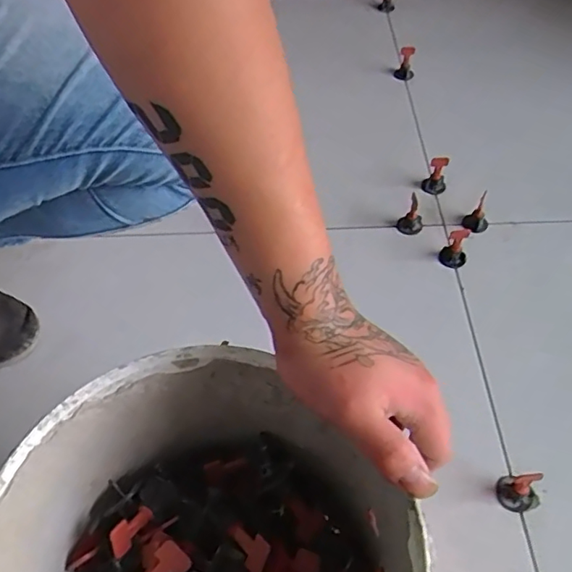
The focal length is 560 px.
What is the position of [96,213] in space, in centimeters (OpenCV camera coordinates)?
(-15.8, -6.1, 46.5)

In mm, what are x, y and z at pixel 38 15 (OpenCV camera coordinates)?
(-164, -179, 371)

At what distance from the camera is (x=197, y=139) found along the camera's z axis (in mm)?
260

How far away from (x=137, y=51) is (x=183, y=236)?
1.646 feet

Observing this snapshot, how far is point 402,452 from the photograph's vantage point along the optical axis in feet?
0.947

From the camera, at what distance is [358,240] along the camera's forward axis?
0.730m

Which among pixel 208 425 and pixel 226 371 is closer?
pixel 226 371

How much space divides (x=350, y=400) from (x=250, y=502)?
156 millimetres

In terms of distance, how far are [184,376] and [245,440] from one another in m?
0.093

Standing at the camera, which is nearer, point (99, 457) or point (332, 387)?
point (332, 387)

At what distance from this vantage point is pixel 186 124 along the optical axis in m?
0.255

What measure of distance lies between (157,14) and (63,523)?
1.064ft

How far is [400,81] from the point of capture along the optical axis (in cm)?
96.2

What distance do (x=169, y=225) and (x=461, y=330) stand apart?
39.7cm

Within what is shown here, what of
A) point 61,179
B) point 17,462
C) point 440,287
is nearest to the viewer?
point 17,462

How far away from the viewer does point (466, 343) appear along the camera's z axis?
27.34 inches

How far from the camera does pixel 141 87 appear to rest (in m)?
0.249

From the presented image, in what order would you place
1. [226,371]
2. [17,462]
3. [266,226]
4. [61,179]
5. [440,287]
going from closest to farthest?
[266,226], [17,462], [226,371], [61,179], [440,287]

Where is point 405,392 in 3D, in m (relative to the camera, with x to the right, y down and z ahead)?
(0.066, 0.059, 0.309)

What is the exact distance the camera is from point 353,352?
30.6 cm

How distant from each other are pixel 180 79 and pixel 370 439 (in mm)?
198

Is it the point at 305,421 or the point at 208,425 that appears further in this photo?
the point at 208,425

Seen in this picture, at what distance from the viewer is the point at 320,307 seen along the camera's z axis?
30.7 centimetres
